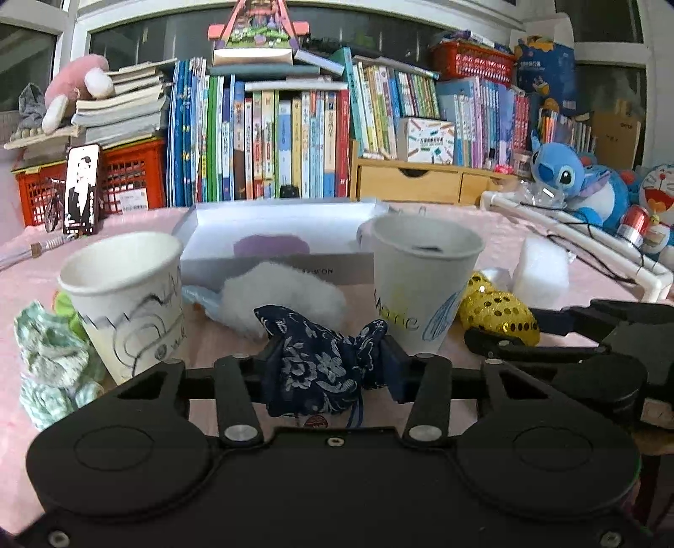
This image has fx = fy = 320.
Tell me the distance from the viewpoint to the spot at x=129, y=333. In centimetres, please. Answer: approximately 12.9 cm
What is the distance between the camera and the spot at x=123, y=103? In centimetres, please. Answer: approximately 41.3 cm
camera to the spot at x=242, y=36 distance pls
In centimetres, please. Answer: approximately 51.4 cm
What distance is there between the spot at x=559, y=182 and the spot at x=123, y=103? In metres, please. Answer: approximately 0.887 m
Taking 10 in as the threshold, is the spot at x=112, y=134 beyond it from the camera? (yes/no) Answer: yes
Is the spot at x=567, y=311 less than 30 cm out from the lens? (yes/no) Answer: yes
